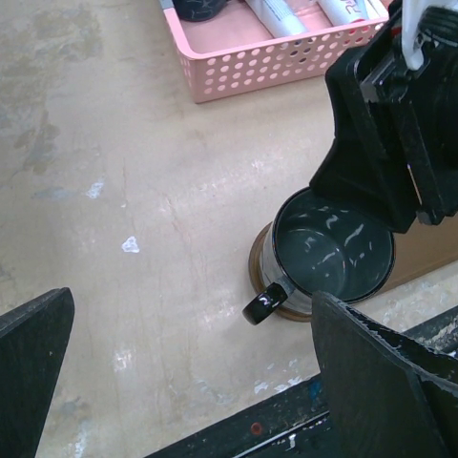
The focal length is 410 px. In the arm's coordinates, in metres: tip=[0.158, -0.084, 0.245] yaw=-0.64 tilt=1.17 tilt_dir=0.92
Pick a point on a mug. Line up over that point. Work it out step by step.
Mug: pixel (331, 253)
Where the gripper would land: (191, 343)
Error right in the picture ≈ 0.120 m
Error up in the picture ≈ 0.073 m
Picture right, in the arm's axes = (cos(yaw), sin(yaw)) = (cos(-0.64), sin(-0.64)) = (0.802, -0.597)
Picture up, in the arm's axes = (-sin(yaw), cos(yaw)) = (0.597, 0.802)
Move = error right × picture right + error up × picture up = 0.120 × (0.802, -0.597) + 0.073 × (0.597, 0.802) = (0.140, -0.013) m
New position = tip + move = (0.158, -0.084) + (0.140, -0.013) = (0.298, -0.097) m
Length of the move = √(0.140² + (-0.013)²) = 0.141 m
Lined up before the move (within 0.02 m)? 0.141 ≥ 0.02, so no
